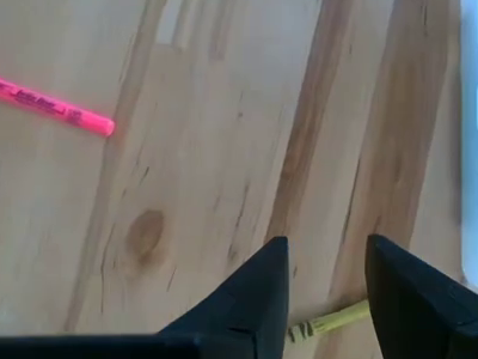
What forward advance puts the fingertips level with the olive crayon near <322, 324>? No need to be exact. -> 9cm
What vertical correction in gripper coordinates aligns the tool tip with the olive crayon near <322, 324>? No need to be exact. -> down: 10cm
